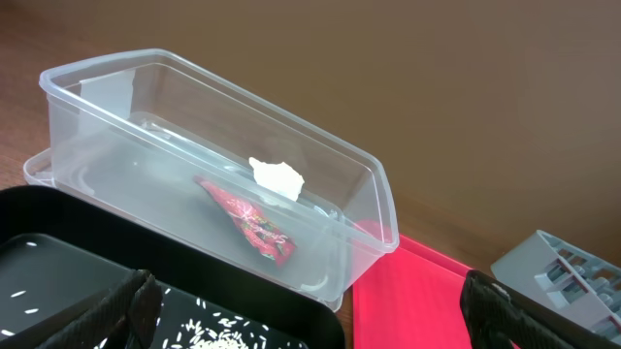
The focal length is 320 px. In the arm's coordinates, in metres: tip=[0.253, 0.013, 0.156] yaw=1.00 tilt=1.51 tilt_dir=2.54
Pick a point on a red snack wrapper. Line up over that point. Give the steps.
Red snack wrapper: at (268, 240)
Going straight down, the gripper lands: below the image
Offset right in the image ≈ 0.016 m
Offset up in the image ≈ 0.148 m
Image right, in the arm's axes = (cos(yaw), sin(yaw)) = (cos(1.00), sin(1.00)) = (0.540, 0.841)
Image up, in the arm's axes = (-sin(yaw), cos(yaw)) = (-0.841, 0.540)
Move = offset right × image right + offset up × image up = 0.016 × (0.540, 0.841) + 0.148 × (-0.841, 0.540) = (-0.116, 0.093) m
Target = tip + move = (0.253, 0.013) + (-0.116, 0.093) = (0.137, 0.106) m
Length of the move = √((-0.116)² + 0.093²) = 0.149 m
Already lined up (within 0.02 m)? 0.149 ≥ 0.02, so no
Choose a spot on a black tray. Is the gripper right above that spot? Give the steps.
Black tray: at (72, 247)
Going straight down, the gripper lands: below the image
Offset right in the image ≈ -0.124 m
Offset up in the image ≈ 0.114 m
Image right, in the arm's axes = (cos(yaw), sin(yaw)) = (cos(1.00), sin(1.00)) = (0.540, 0.841)
Image up, in the arm's axes = (-sin(yaw), cos(yaw)) = (-0.841, 0.540)
Move = offset right × image right + offset up × image up = -0.124 × (0.540, 0.841) + 0.114 × (-0.841, 0.540) = (-0.163, -0.043) m
Target = tip + move = (0.253, 0.013) + (-0.163, -0.043) = (0.090, -0.030) m
Length of the move = √((-0.163)² + (-0.043)²) = 0.169 m
Lined up (within 0.02 m)? 0.169 ≥ 0.02, so no
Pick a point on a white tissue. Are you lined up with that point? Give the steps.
White tissue: at (277, 177)
Going straight down, the gripper lands: below the image
Offset right in the image ≈ 0.014 m
Offset up in the image ≈ 0.258 m
Image right, in the arm's axes = (cos(yaw), sin(yaw)) = (cos(1.00), sin(1.00)) = (0.540, 0.841)
Image up, in the arm's axes = (-sin(yaw), cos(yaw)) = (-0.841, 0.540)
Move = offset right × image right + offset up × image up = 0.014 × (0.540, 0.841) + 0.258 × (-0.841, 0.540) = (-0.209, 0.151) m
Target = tip + move = (0.253, 0.013) + (-0.209, 0.151) = (0.044, 0.164) m
Length of the move = √((-0.209)² + 0.151²) = 0.258 m
Lined up (within 0.02 m)? 0.258 ≥ 0.02, so no
